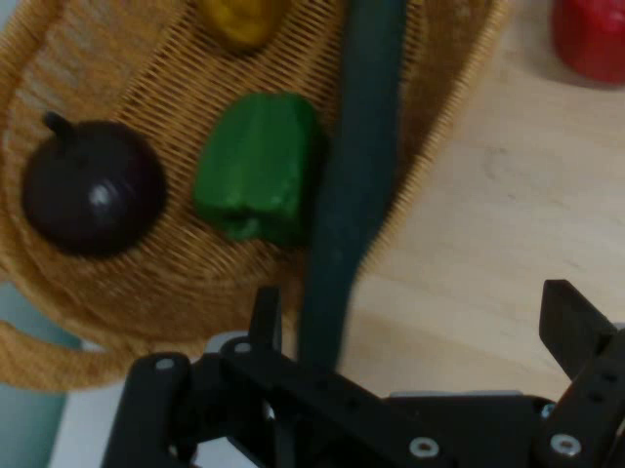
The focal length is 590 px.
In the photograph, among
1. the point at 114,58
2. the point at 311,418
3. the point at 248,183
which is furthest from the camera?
the point at 114,58

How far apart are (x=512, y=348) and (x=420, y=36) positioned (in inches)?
8.22

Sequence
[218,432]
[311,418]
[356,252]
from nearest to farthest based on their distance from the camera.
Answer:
[311,418]
[218,432]
[356,252]

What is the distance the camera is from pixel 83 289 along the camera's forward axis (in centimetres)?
36.0

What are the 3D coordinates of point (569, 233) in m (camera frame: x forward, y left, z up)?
(0.353, -0.152, 0.000)

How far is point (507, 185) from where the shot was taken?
1.201 ft

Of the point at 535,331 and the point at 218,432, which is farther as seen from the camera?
the point at 535,331

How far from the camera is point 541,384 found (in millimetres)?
333

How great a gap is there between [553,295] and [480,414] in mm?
74

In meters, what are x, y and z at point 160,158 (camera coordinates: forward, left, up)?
(0.396, 0.102, 0.050)

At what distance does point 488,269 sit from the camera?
354 mm

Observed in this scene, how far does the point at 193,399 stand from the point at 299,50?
1.048 feet

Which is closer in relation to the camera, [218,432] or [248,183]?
[218,432]

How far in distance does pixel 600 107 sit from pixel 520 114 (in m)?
0.047

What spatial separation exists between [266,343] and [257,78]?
297 mm

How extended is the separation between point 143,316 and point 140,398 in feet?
0.808

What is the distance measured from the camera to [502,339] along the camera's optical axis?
342mm

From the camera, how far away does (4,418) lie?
361mm

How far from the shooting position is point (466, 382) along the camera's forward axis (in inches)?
13.30

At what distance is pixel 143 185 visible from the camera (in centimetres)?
34.7

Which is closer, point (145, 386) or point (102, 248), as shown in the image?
point (145, 386)

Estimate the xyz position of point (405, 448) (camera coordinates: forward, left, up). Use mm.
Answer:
(94, -15, -34)

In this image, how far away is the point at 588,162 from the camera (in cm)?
36.3
